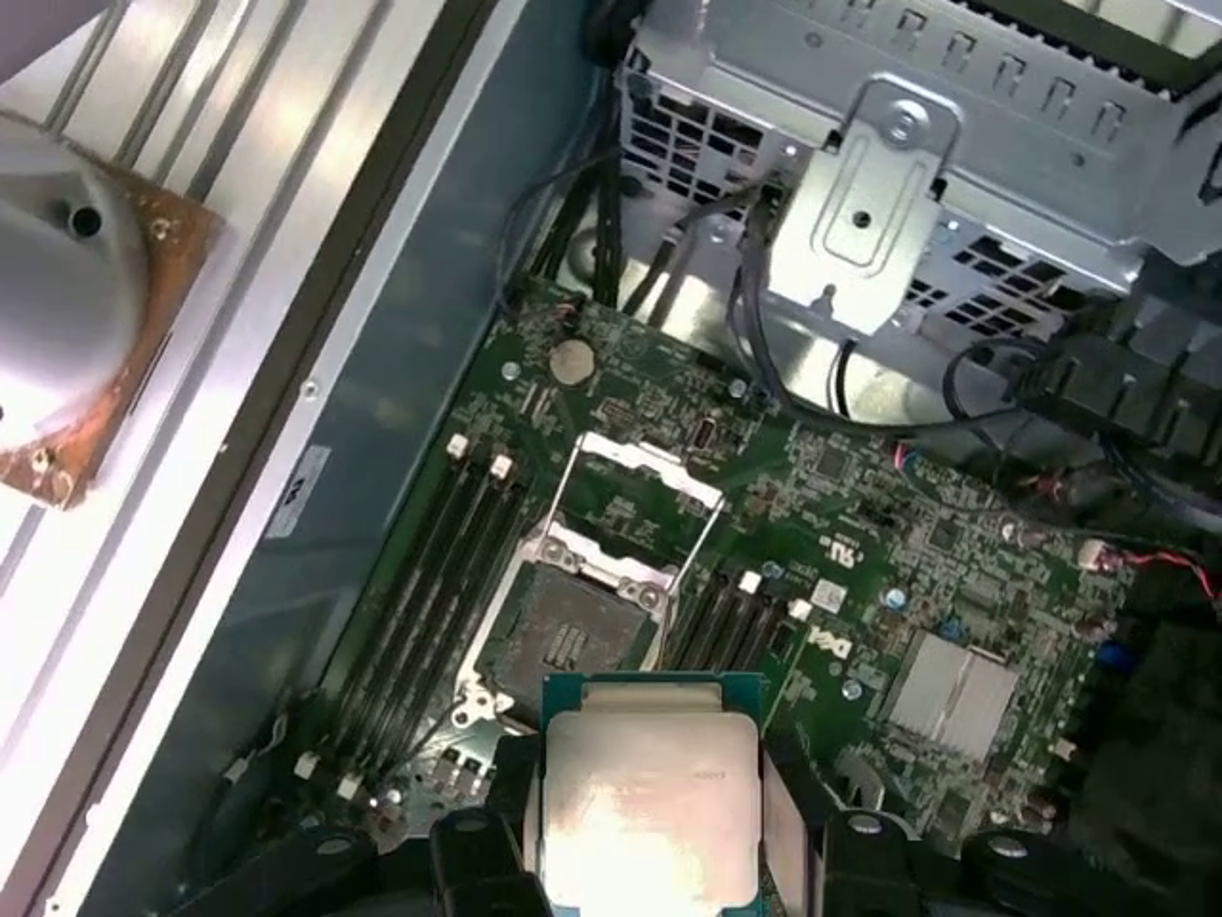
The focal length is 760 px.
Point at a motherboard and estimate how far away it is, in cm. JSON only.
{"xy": [617, 511], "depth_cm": 33.3}
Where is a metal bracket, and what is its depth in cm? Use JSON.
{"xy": [863, 214], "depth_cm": 26.0}
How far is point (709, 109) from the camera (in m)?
0.27
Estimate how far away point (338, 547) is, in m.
0.28
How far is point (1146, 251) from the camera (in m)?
0.26
